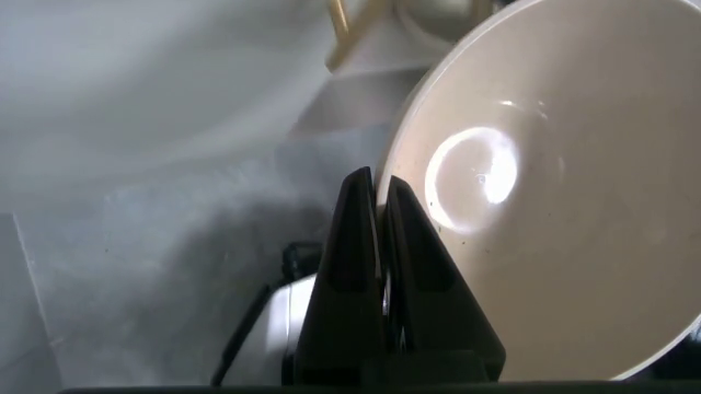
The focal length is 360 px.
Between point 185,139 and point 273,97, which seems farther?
point 185,139

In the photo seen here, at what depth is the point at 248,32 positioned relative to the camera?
0.617ft

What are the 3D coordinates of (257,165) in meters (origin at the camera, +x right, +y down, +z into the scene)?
(-0.187, -0.075, 0.754)

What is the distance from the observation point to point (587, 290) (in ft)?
0.509

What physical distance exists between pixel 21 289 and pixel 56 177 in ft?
1.218

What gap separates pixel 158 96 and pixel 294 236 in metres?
0.559

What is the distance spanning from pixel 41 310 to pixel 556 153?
2.626 ft

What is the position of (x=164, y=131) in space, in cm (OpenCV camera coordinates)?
(-15.8, -6.0, 31.1)

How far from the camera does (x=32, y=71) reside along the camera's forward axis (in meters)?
0.166

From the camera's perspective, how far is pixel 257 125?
15.34 inches

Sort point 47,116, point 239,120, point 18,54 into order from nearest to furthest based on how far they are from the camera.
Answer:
point 18,54, point 47,116, point 239,120

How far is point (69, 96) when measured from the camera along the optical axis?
0.652ft

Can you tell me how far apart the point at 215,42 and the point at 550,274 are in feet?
0.665

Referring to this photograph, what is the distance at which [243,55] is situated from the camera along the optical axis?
0.702 ft

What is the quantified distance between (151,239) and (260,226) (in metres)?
0.202

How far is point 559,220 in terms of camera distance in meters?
0.169

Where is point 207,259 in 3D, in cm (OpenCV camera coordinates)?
(-27.5, 11.6, 70.7)

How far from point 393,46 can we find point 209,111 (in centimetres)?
22.7

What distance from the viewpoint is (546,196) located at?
170 millimetres

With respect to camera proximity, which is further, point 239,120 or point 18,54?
point 239,120

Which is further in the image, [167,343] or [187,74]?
[167,343]

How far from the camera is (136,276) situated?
25.97 inches

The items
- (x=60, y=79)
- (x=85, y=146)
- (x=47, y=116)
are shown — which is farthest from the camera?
(x=85, y=146)
